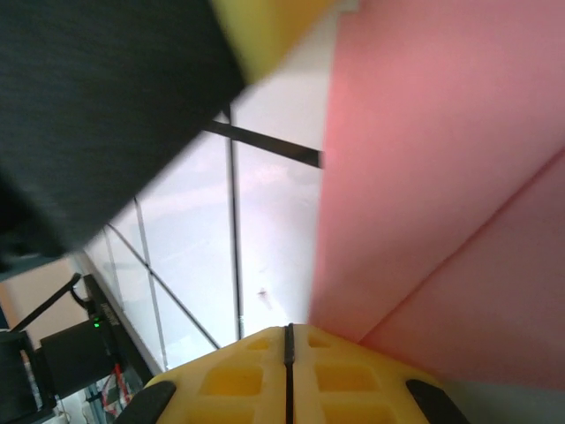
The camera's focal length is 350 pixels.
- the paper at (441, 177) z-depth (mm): 57
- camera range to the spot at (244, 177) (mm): 102
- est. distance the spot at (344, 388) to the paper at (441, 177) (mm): 46
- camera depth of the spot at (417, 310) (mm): 68
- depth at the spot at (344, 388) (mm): 71
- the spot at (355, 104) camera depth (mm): 66
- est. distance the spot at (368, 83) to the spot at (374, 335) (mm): 54
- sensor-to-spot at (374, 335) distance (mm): 79
